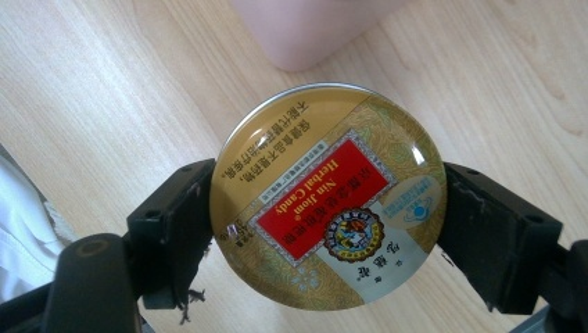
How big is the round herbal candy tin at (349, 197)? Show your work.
Actual span ≈ 6.5 cm
Opposite edges: (211, 197), (445, 197)
Apparent span = 445 − 211 = 234 px
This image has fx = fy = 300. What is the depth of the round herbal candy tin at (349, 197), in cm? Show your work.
Distance from the camera = focal length × actual span / apparent span = 300 × 6.5 / 234 = 8.3 cm
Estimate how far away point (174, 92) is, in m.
0.20
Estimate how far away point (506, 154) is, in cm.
23.2
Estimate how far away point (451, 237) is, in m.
0.09
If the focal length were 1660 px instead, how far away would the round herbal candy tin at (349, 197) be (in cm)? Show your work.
Distance from the camera = focal length × actual span / apparent span = 1660 × 6.5 / 234 = 46.1 cm
